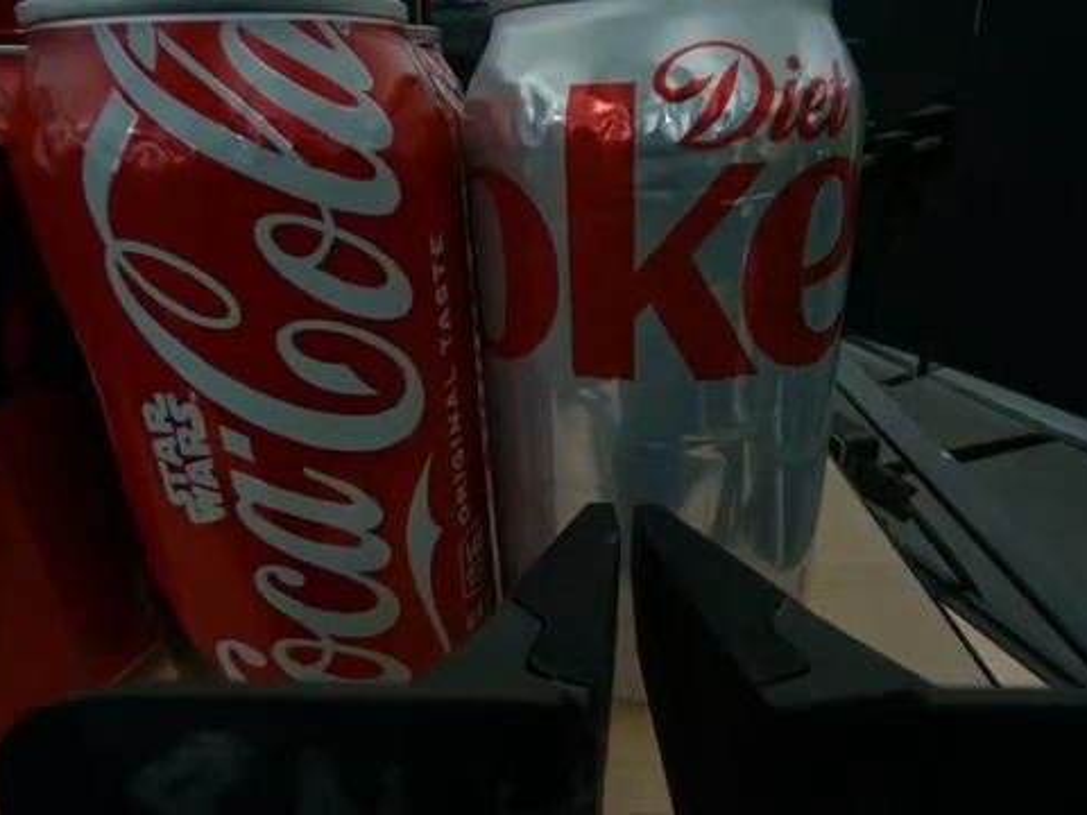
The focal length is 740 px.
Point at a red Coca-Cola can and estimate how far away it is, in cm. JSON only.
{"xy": [243, 161], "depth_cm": 9.4}
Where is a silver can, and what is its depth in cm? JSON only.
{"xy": [664, 112], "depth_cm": 10.5}
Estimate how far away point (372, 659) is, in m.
0.136
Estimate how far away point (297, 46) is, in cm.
9.7
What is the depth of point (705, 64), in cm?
10.6
